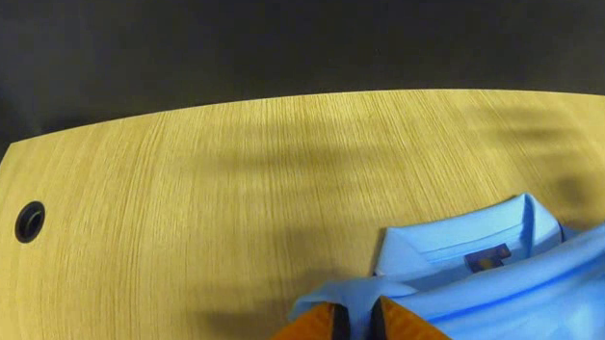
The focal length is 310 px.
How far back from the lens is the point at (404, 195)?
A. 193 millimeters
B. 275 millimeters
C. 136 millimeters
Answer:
B
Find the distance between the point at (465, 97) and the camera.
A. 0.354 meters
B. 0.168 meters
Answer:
A
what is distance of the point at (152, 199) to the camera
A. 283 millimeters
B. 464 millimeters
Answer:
A
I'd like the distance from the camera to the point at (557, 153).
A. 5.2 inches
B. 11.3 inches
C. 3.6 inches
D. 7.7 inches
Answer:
B
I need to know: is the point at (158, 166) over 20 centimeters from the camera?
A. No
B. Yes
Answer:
B
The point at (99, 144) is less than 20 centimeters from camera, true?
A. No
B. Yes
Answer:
A
